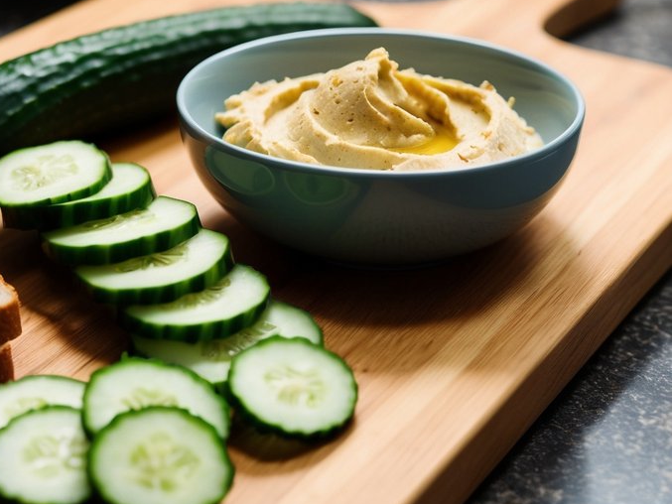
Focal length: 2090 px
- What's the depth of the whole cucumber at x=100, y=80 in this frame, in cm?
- 77.4 centimeters.
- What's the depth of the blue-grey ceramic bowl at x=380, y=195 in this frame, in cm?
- 66.6 centimeters.
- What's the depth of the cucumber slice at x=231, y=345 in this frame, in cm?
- 65.0 centimeters.
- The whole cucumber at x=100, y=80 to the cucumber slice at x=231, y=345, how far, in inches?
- 6.2 inches.
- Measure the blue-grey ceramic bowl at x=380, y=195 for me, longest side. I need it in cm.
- 12.7 centimeters.
